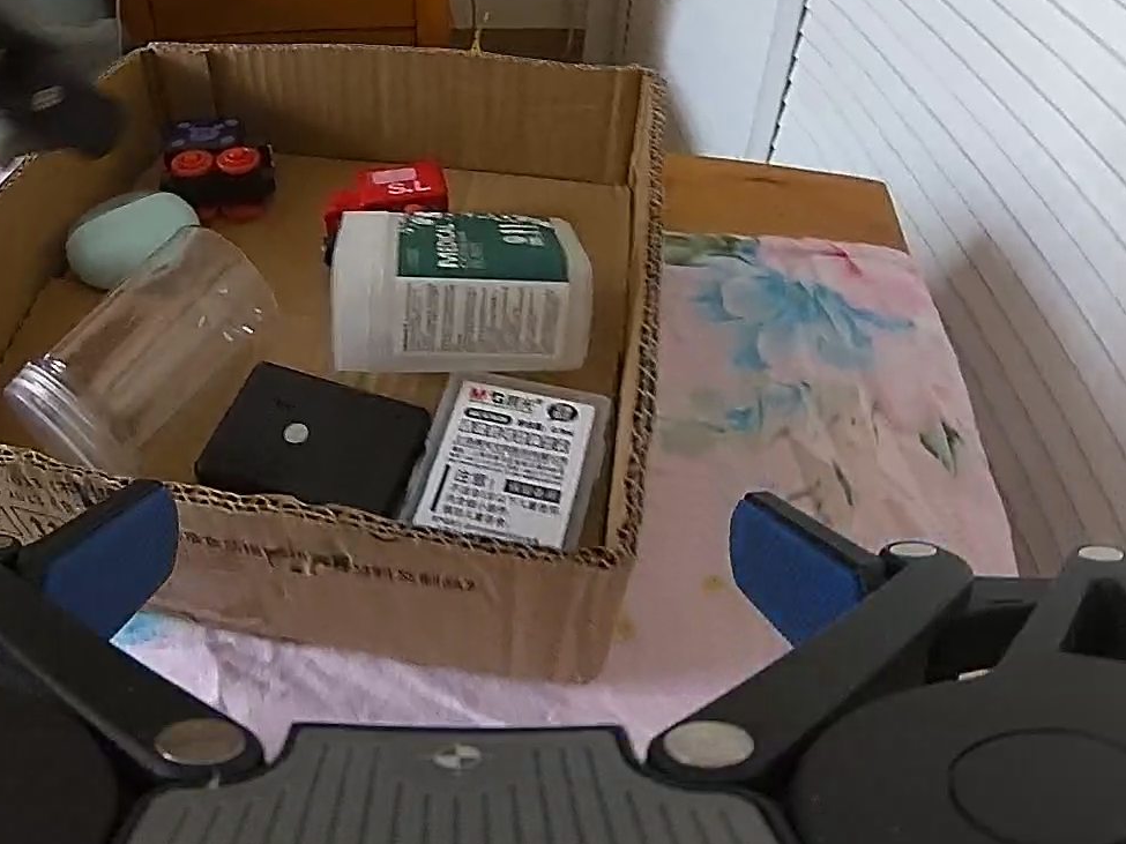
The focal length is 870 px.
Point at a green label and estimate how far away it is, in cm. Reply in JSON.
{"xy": [492, 247], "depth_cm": 28.0}
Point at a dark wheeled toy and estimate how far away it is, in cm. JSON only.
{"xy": [216, 165], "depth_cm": 36.3}
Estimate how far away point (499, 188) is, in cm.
39.8
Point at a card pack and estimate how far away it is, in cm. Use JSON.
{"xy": [511, 468], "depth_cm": 26.3}
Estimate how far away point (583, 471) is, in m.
0.261
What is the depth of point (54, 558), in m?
0.093
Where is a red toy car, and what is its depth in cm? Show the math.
Location: (389, 188)
Edges: (323, 221), (444, 175)
Apparent size = sqrt((444 - 323)^2 + (221 - 175)^2) = 129 px
True size: about 5.3 cm
Distance from the camera = focal length * true size / apparent size = 870 * 5.3 / 129 = 35.7 cm
